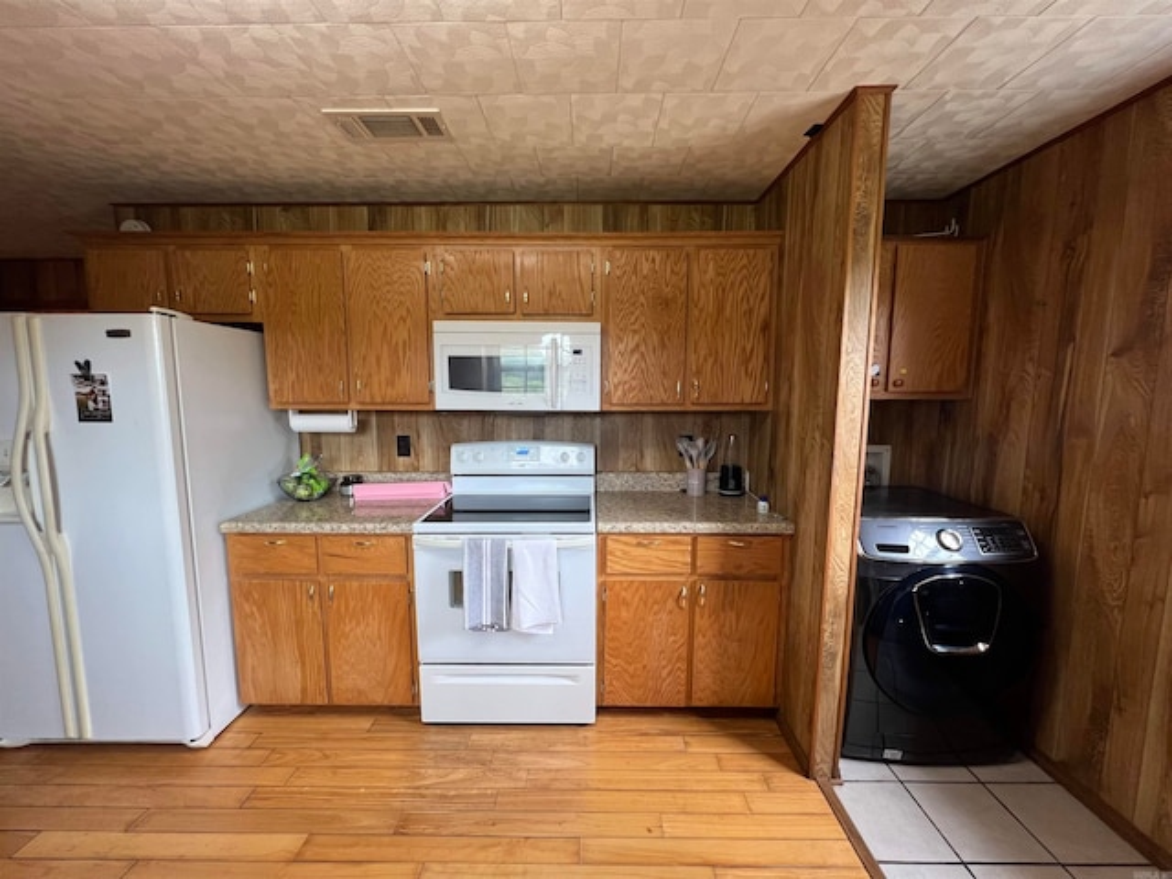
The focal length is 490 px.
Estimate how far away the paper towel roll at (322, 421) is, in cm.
258.6
